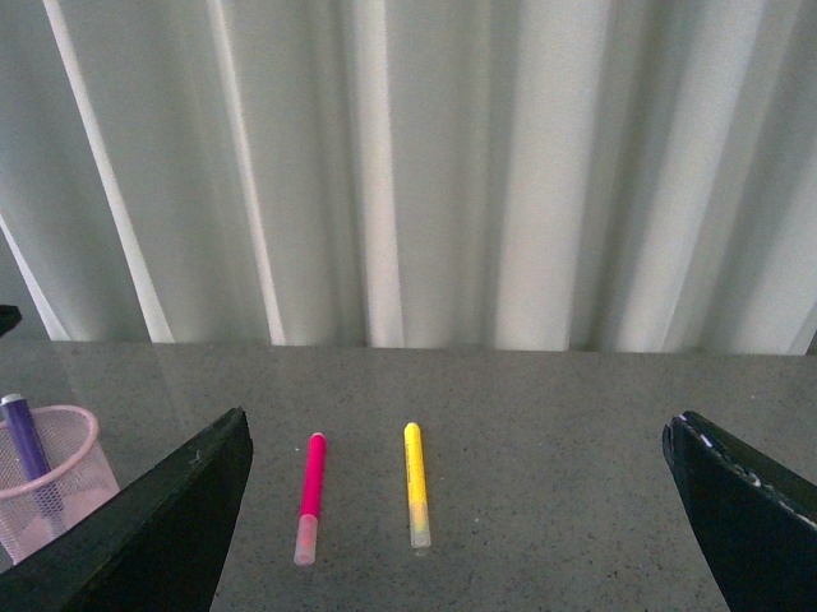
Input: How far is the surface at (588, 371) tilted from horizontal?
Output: Around 0°
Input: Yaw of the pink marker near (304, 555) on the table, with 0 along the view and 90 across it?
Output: Around 3°
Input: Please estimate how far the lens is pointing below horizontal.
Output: Around 28°
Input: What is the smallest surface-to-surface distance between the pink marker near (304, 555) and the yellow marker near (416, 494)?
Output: Around 74 mm
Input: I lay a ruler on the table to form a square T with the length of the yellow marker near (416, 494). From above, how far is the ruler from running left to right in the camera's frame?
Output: Around 2°
